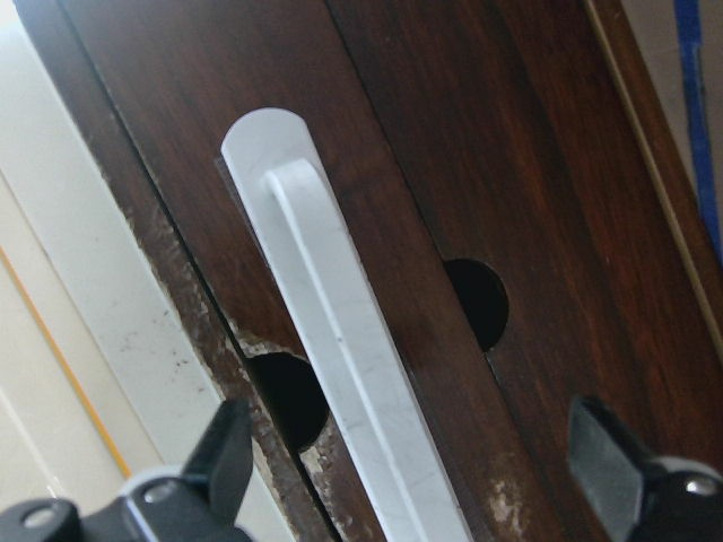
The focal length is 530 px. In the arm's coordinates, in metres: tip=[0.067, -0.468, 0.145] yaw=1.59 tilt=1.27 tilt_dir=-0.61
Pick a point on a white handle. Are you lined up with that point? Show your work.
White handle: pixel (269, 153)
Going straight down, the gripper lands at: (408, 397)
Offset right in the picture ≈ -0.088 m
Offset up in the picture ≈ 0.023 m
Picture right, in the arm's axes = (cos(yaw), sin(yaw)) = (cos(1.59), sin(1.59)) = (-0.019, 1.000)
Picture up, in the arm's axes = (-sin(yaw), cos(yaw)) = (-1.000, -0.019)
Move = offset right × picture right + offset up × picture up = -0.088 × (-0.019, 1.000) + 0.023 × (-1.000, -0.019) = (-0.021, -0.088) m
Target = tip + move = (0.067, -0.468) + (-0.021, -0.088) = (0.046, -0.556) m
Length of the move = √((-0.021)² + (-0.088)²) = 0.090 m
Lined up (within 0.02 m)? 0.090 ≥ 0.02, so no
